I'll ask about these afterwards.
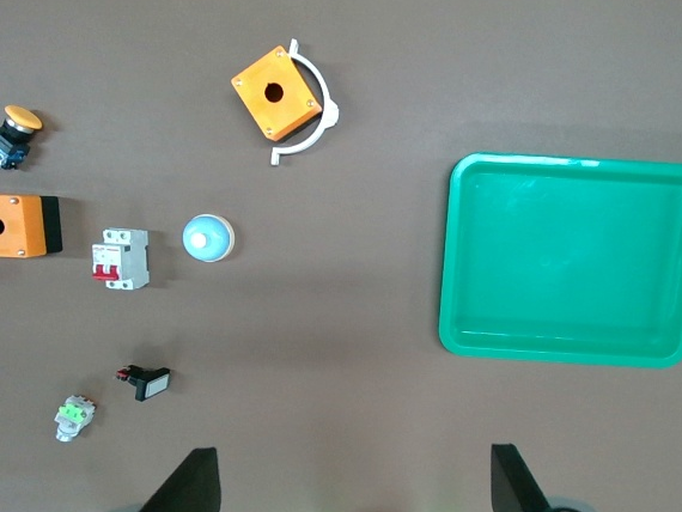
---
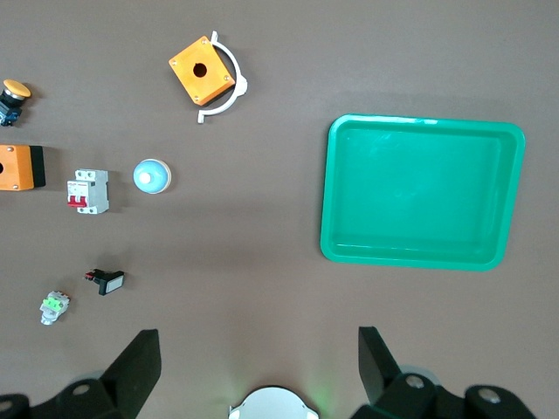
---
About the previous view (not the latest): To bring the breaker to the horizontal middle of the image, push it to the right.
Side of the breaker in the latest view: left.
